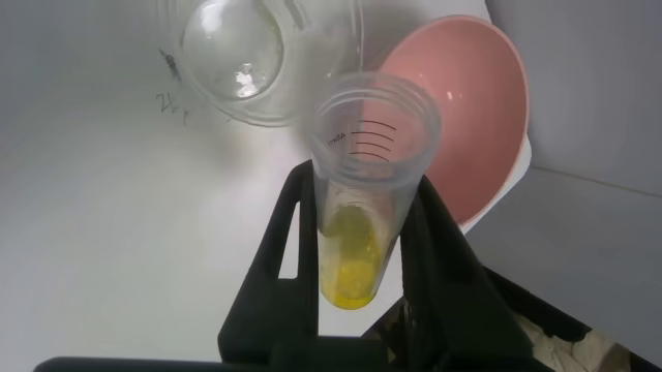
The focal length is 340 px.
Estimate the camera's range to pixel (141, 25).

Close to 19.8 centimetres.

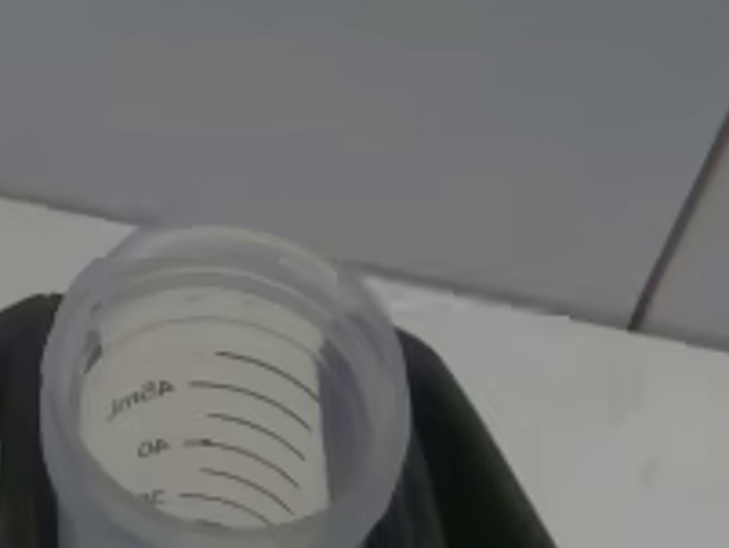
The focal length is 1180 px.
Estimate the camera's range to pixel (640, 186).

Close to 39.9 centimetres.

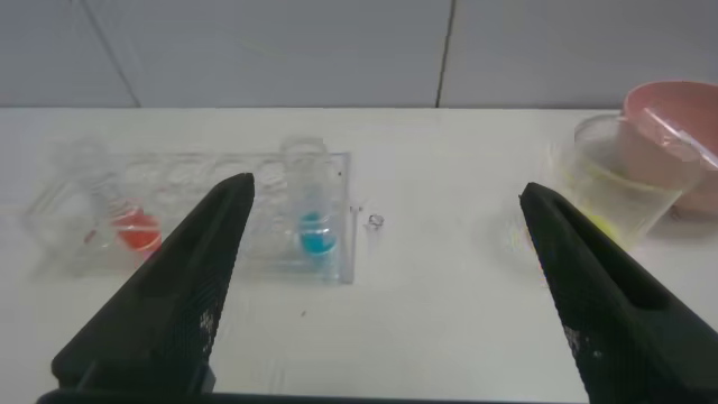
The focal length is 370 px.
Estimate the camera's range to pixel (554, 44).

Close to 40.4 centimetres.

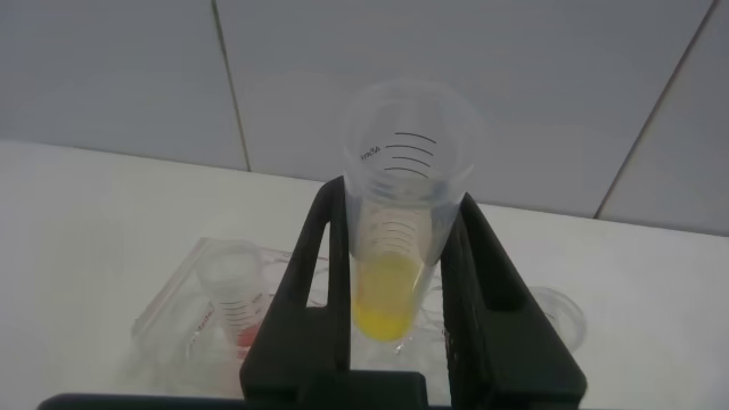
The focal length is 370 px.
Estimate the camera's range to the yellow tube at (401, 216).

Close to 9.6 centimetres.

